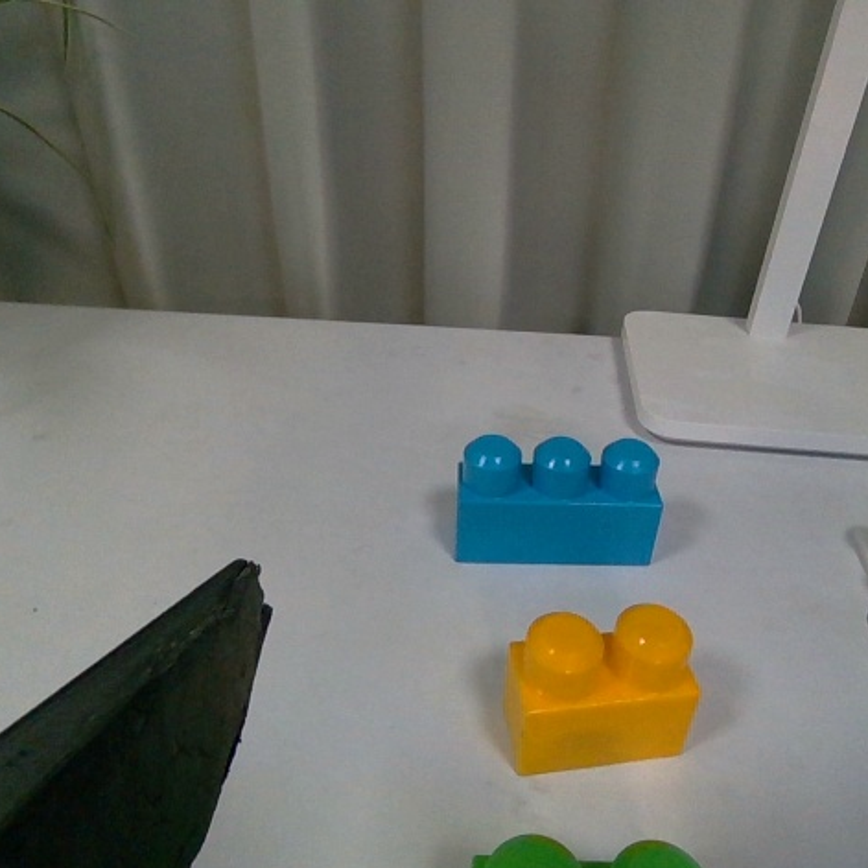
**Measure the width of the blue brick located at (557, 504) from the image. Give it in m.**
0.062

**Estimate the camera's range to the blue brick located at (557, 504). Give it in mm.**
338

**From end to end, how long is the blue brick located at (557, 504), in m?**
0.095

